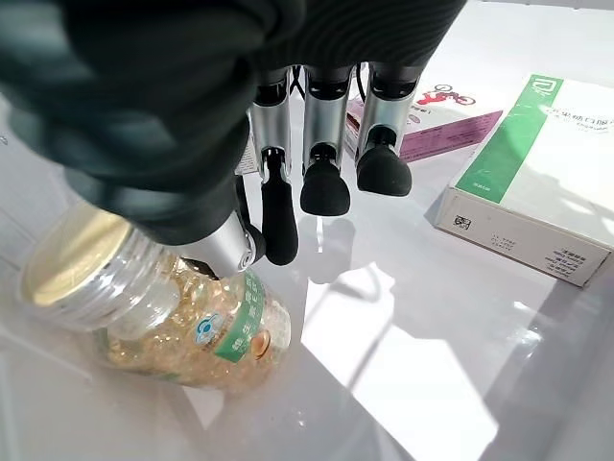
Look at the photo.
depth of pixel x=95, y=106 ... 36 millimetres
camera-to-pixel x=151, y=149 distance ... 41 millimetres
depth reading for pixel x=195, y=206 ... 54 millimetres
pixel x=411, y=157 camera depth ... 234 millimetres
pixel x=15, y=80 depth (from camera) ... 33 millimetres
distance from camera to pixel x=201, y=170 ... 50 millimetres
